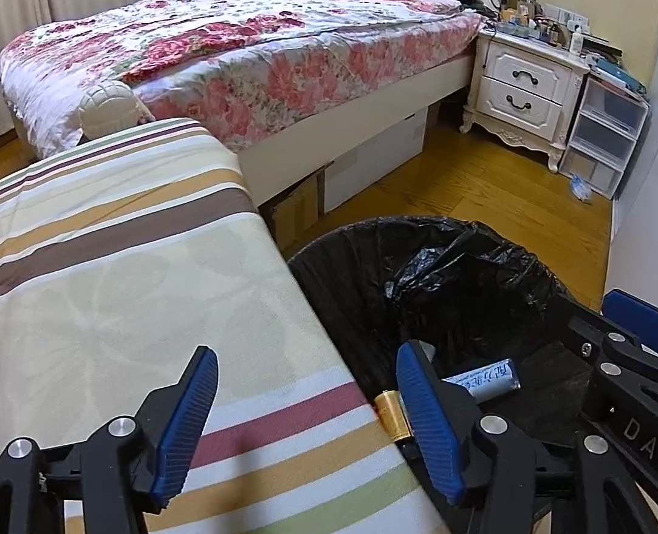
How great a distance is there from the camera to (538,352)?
28.5cm

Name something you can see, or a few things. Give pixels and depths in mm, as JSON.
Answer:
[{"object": "bed", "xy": [253, 53], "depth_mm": 623}, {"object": "white nightstand", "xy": [520, 90], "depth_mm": 1380}]

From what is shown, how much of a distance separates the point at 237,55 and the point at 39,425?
26.62 inches

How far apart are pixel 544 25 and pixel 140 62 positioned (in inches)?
71.03

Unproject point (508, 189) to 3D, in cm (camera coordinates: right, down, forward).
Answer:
(73.9, -31.1, 137.7)

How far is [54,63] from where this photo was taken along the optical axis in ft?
2.125

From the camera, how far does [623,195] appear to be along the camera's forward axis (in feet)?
4.200

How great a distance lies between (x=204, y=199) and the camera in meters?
0.230

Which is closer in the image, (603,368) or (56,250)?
(603,368)

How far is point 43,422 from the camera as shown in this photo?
11.8 cm

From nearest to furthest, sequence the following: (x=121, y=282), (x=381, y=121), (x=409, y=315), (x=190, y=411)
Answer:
(x=190, y=411), (x=121, y=282), (x=409, y=315), (x=381, y=121)

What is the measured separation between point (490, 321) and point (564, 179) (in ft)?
5.166

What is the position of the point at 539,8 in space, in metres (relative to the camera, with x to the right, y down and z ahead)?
(1.114, -1.319, 1.345)

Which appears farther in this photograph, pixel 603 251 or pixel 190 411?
pixel 603 251

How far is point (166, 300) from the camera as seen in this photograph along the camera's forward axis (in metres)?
0.172

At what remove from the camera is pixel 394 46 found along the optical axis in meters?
0.942

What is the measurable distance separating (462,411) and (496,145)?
186.9cm

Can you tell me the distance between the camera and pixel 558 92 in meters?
1.275
